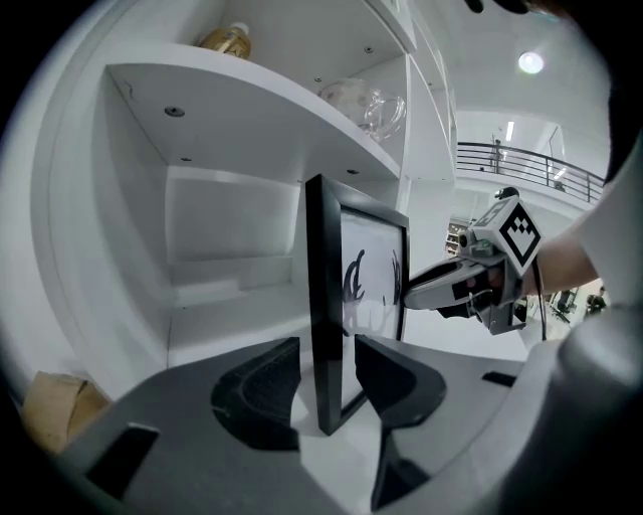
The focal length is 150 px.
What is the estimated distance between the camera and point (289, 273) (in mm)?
372

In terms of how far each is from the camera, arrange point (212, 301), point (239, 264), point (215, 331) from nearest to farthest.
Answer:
point (215, 331) → point (212, 301) → point (239, 264)

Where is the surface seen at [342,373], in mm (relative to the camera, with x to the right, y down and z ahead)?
(13, 83, 95)

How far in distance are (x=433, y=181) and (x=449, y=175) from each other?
12.2 cm

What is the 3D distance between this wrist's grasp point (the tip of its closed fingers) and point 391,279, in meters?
0.086

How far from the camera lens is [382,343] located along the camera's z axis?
77mm

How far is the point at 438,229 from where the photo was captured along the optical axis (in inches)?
26.35

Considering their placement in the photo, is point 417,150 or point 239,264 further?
point 417,150

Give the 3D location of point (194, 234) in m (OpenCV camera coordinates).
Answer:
(-0.232, -0.045, 0.221)

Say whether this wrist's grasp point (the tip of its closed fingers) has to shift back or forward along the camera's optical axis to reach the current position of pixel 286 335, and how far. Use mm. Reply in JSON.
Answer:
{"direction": "forward", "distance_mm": 98}

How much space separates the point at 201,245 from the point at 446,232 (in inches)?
37.32

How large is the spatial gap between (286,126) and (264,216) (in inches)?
9.32

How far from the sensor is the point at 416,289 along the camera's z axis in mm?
159

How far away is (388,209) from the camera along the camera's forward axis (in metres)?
0.143

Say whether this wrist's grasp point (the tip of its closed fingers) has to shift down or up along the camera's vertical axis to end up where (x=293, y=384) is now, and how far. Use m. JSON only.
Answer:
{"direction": "down", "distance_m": 0.029}

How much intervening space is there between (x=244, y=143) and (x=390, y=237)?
0.570 feet

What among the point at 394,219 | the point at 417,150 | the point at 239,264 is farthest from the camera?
the point at 417,150

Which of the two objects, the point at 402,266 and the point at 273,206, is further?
the point at 273,206

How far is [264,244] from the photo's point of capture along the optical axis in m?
0.320

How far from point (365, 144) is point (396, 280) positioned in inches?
5.66

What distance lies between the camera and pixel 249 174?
0.239 metres

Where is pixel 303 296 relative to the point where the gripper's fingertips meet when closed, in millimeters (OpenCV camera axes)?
(-52, 26, 214)

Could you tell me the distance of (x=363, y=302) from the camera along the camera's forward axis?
0.374ft

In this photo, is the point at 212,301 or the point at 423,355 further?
the point at 212,301

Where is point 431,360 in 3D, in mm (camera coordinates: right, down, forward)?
(46, 43, 49)

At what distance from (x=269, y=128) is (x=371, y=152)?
0.287 ft

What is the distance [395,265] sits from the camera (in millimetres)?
162
